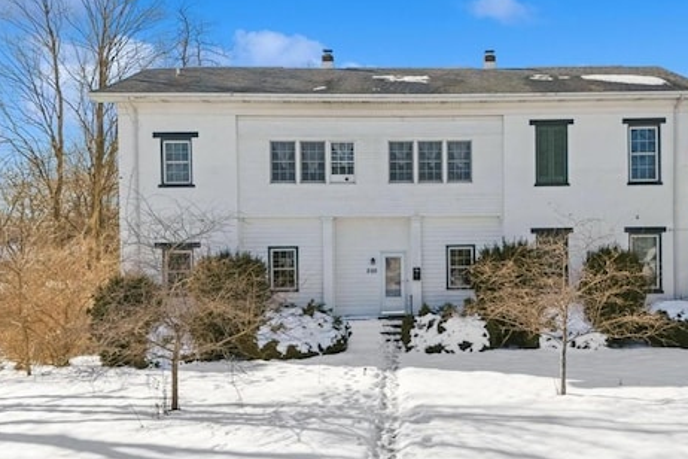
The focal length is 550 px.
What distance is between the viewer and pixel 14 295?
39.1 feet

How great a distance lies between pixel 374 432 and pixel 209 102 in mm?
11112

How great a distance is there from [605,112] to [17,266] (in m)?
14.8

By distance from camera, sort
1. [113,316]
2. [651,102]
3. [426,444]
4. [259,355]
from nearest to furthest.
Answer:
[426,444] < [113,316] < [259,355] < [651,102]

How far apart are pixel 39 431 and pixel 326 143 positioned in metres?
10.1

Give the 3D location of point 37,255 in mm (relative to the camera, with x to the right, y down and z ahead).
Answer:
(-6562, 578, 12477)

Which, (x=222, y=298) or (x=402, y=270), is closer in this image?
(x=222, y=298)

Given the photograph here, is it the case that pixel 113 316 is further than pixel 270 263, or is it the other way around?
pixel 270 263

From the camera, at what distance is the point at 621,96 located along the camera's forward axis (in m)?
14.6

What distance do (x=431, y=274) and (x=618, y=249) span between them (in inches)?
197

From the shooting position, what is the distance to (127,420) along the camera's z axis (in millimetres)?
7857

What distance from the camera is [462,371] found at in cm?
1064

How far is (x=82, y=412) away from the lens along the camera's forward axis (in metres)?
8.43

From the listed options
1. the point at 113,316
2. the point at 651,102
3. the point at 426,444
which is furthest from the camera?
the point at 651,102

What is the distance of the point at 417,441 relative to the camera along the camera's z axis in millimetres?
6538

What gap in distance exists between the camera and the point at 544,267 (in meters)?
11.5

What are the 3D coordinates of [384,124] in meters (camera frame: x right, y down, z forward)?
(1.17, -2.93, 15.54)

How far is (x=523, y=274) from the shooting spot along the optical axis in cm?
1287

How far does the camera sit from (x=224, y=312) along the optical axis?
29.1 ft

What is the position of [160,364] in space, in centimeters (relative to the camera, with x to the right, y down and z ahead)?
(-393, 291, 1211)

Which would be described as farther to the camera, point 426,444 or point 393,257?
point 393,257

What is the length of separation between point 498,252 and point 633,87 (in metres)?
6.40

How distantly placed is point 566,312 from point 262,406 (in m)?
5.08
